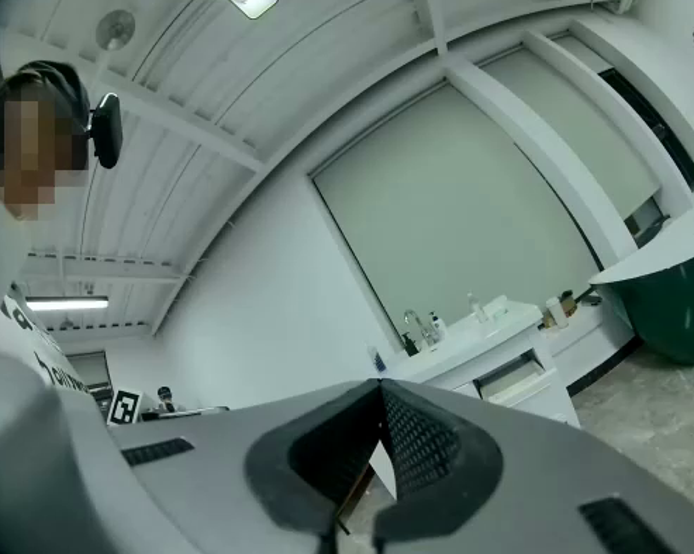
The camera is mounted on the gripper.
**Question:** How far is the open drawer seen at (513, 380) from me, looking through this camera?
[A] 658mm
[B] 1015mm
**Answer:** [A]

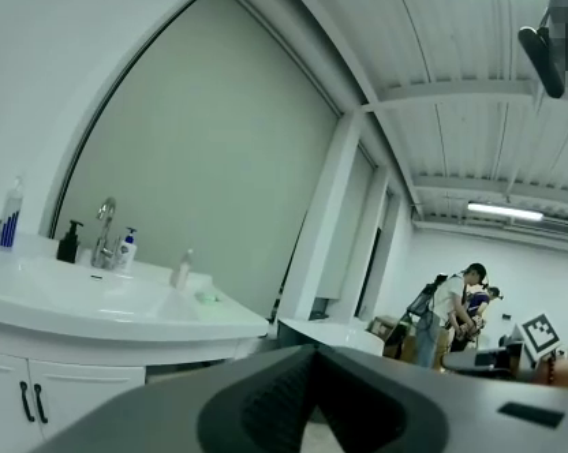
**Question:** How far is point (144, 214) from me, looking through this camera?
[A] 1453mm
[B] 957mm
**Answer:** [B]

